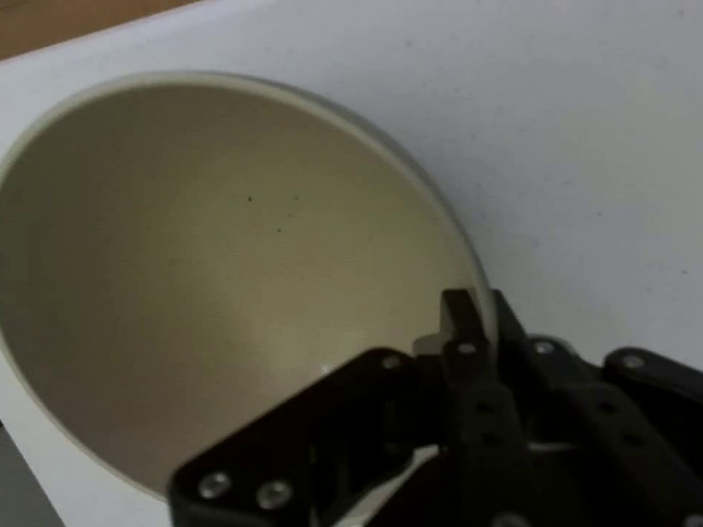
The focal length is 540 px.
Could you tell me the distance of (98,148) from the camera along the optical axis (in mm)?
170

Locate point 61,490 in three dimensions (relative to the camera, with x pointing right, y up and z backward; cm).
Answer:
(-17.7, -14.0, -34.0)

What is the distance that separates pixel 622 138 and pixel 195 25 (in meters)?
0.157

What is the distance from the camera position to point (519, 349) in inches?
5.06

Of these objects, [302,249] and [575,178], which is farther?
[302,249]

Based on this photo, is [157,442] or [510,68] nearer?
[510,68]

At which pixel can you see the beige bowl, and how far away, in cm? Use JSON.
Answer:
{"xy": [218, 255], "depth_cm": 21.7}

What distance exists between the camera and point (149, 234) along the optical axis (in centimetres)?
20.5

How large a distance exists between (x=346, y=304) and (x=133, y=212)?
8.5cm

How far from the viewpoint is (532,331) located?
21.7cm

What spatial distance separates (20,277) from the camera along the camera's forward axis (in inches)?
7.20

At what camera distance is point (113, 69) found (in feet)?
0.707

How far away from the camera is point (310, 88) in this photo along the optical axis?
19.7cm

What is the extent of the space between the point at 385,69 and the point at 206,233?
0.298ft

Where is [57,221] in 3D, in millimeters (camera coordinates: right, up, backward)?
(-96, 14, -183)

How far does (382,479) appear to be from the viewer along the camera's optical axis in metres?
0.118

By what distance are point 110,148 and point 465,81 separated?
11.8 centimetres
